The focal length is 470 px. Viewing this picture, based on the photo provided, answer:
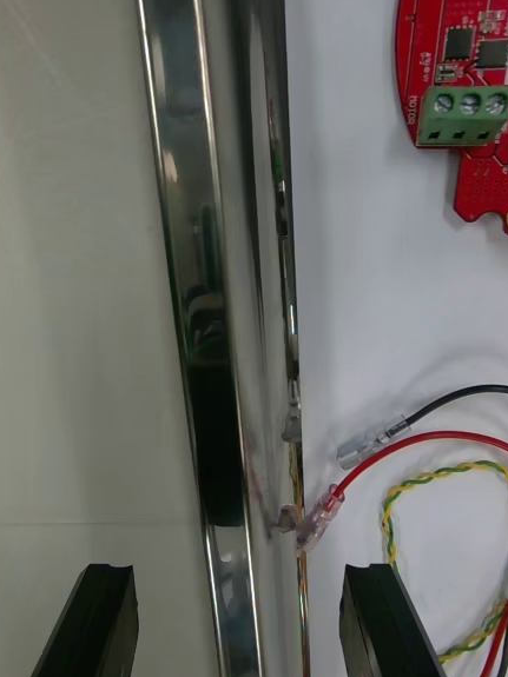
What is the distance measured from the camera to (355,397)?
0.417ft

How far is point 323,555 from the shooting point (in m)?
0.140

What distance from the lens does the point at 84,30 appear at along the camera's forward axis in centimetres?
10.9

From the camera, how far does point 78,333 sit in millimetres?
128

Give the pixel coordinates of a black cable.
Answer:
(475, 390)

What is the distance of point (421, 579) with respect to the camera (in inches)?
5.54

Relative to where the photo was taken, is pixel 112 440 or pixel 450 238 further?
pixel 112 440

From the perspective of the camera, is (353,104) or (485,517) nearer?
(353,104)

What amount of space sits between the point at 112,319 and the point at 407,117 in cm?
8.9

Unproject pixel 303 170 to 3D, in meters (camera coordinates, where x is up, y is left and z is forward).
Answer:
(0.041, -0.012, 0.114)

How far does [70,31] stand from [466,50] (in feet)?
0.295

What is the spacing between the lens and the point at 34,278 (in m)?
0.125

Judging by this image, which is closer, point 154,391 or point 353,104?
point 353,104

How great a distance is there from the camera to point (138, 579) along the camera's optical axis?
149 mm

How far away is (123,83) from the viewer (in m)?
0.112

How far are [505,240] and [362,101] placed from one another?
0.048m

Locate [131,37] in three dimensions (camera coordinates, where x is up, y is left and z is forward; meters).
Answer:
(0.071, 0.029, 0.109)
